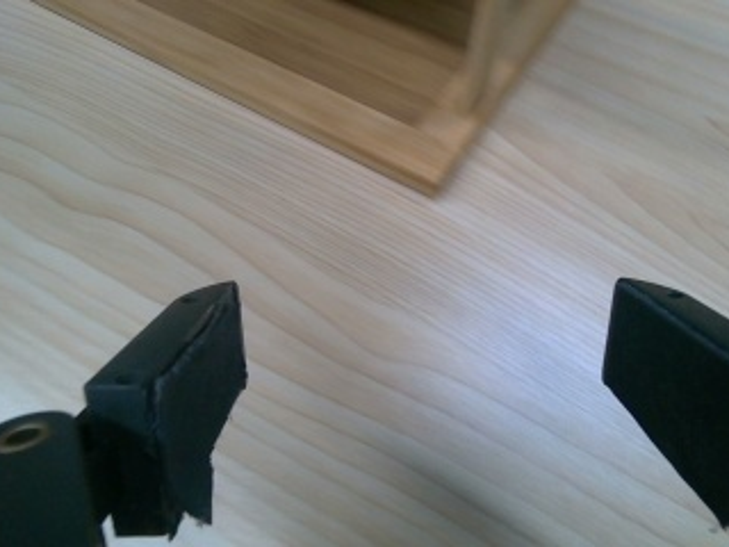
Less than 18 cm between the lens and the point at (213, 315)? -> yep
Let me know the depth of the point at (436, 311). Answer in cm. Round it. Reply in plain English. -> Relative to the camera, the point at (436, 311) sits at a depth of 17 cm.
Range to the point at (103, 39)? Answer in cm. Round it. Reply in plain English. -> The range from the camera to the point at (103, 39) is 24 cm.
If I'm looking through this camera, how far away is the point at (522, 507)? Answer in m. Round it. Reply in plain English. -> The point at (522, 507) appears at a camera distance of 0.14 m.
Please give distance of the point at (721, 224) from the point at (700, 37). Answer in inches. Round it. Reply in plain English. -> The actual distance between the point at (721, 224) and the point at (700, 37) is close to 4 in.
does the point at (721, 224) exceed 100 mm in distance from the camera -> yep
